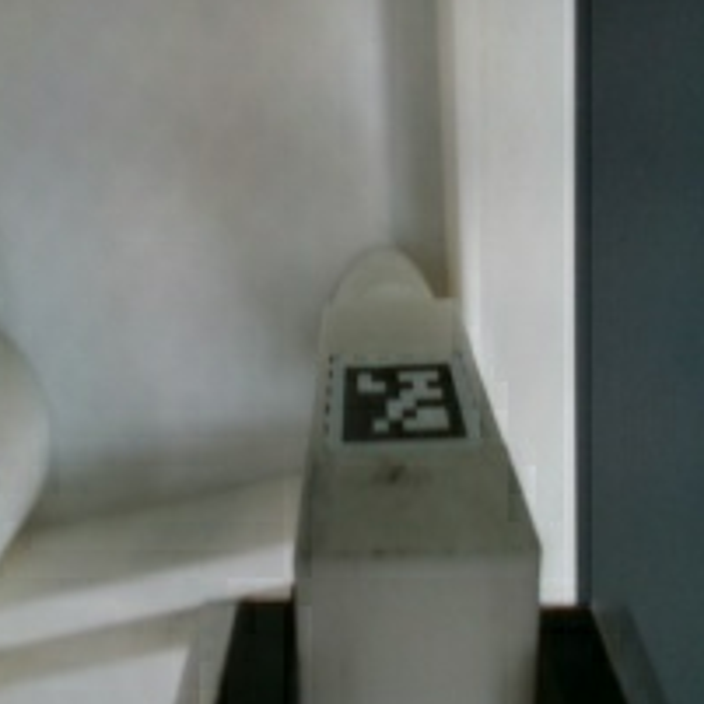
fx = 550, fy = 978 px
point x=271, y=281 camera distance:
15.9 cm
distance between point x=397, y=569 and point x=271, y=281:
9.9 cm
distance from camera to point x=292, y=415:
16.5 cm
